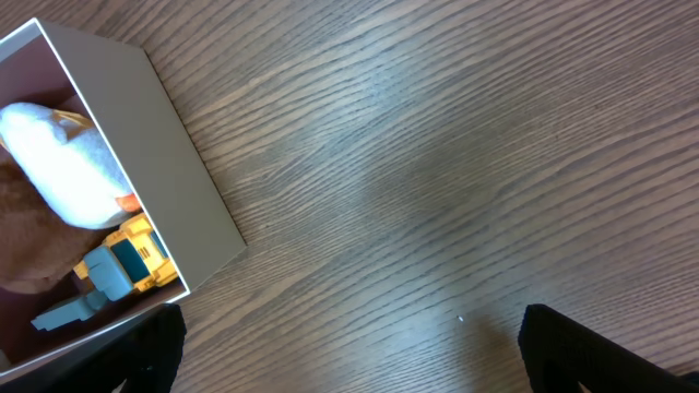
Prompt: What is the two-direction offset between the gripper axis and the white duck plush at (55, 143)? Roughly is fine.
Response: left 21 centimetres, up 0 centimetres

Prompt: Say whether the brown plush at (45, 245) is less than 15 centimetres from the pincer tips. Return a boolean.
Response: false

Prompt: Is the white duck plush at (55, 143) beyond where the jaws end up after a 40 centimetres advance along their pointing direction? Return a boolean.
Response: false

